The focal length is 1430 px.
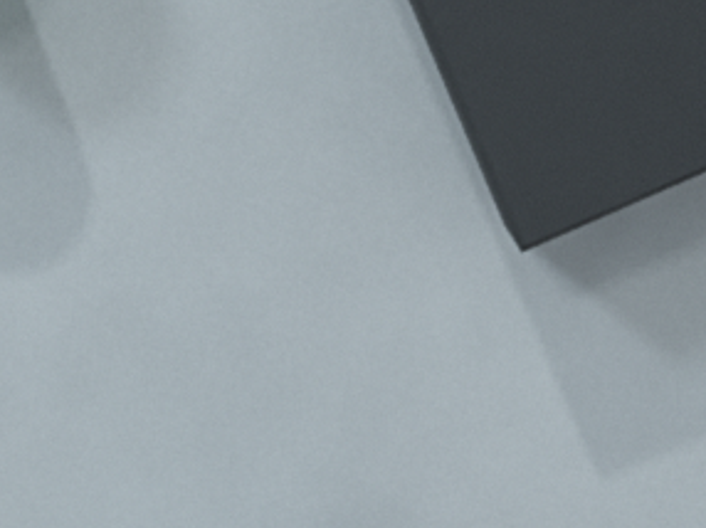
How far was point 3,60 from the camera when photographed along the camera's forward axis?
0.174m

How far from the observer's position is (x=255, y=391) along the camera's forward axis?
0.598 ft

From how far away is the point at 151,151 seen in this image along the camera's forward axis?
17.6cm

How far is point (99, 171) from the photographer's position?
177mm

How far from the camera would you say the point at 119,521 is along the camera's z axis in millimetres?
186

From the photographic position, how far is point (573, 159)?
0.156 meters

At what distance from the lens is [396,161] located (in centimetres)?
17.7

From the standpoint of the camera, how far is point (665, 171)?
156mm
